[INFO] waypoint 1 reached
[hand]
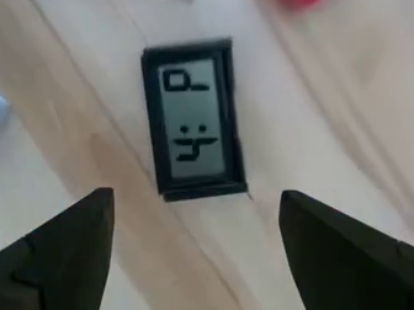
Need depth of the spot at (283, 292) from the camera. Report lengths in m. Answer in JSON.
{"result_m": 0.189}

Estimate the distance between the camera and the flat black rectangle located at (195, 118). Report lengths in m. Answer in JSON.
{"result_m": 0.156}

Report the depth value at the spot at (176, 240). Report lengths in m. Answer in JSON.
{"result_m": 0.180}

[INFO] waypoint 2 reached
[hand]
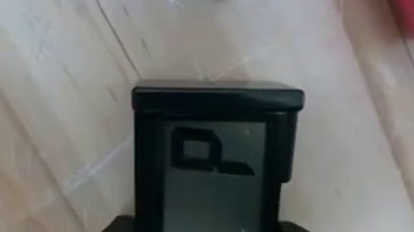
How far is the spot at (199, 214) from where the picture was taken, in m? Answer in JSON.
{"result_m": 0.087}

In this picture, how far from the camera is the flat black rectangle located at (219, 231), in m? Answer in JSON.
{"result_m": 0.088}

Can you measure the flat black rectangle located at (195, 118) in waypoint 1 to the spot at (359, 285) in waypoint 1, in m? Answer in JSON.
{"result_m": 0.095}

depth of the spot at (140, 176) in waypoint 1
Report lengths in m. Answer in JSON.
{"result_m": 0.174}

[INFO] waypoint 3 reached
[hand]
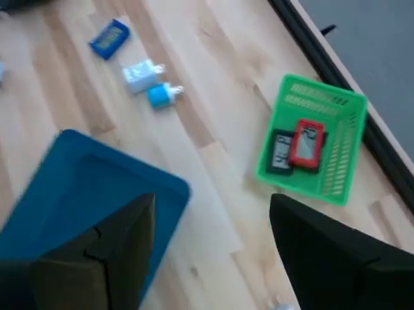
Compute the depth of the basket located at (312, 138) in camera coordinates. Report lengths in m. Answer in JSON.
{"result_m": 0.390}

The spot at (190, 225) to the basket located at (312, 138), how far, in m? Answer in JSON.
{"result_m": 0.204}

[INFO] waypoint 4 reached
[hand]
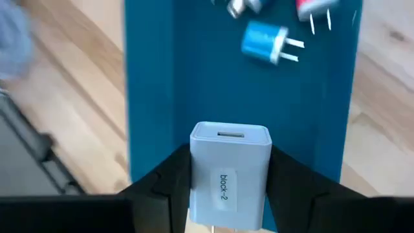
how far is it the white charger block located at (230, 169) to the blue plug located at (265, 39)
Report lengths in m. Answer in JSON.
{"result_m": 0.130}

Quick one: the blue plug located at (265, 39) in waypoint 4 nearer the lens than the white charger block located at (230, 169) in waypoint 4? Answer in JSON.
{"result": false}

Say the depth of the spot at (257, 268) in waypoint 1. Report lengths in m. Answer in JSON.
{"result_m": 0.186}

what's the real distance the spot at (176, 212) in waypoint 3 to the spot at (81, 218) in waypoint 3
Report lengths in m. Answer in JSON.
{"result_m": 0.132}

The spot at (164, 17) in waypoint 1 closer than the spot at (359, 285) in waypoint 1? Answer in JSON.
{"result": false}

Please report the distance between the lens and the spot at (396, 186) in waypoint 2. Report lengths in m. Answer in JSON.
{"result_m": 0.104}

